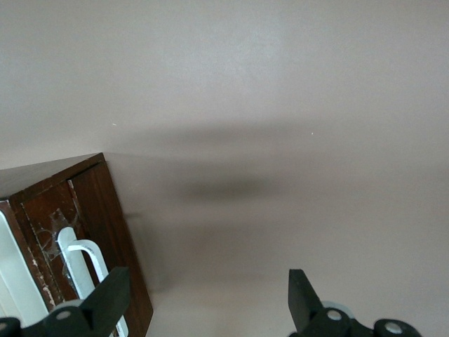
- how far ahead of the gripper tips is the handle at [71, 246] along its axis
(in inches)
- 6.6 inches
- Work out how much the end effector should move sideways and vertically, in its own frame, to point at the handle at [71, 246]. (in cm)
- 18.1 centimeters left, 6.8 centimeters down
